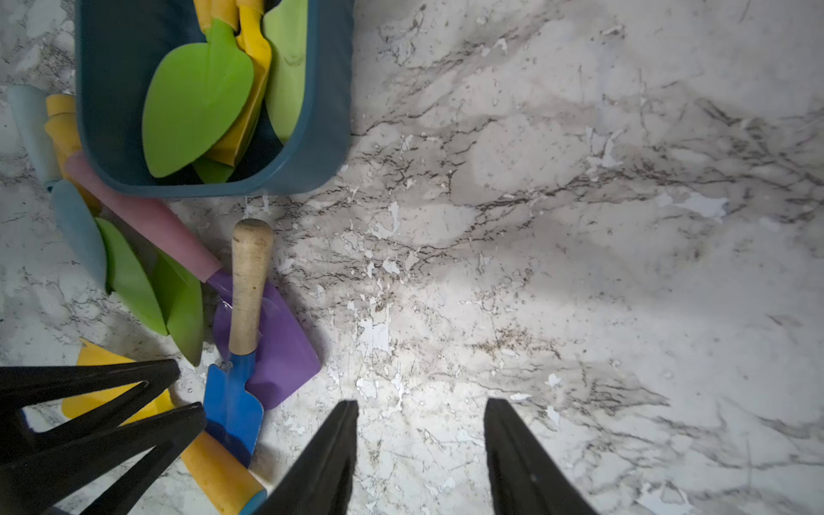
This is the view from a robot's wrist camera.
Question: Q: in the gripper's frame, how should the end effector translate to align with the teal storage box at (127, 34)?
Answer: Left: 7.6 in, up: 4.9 in.

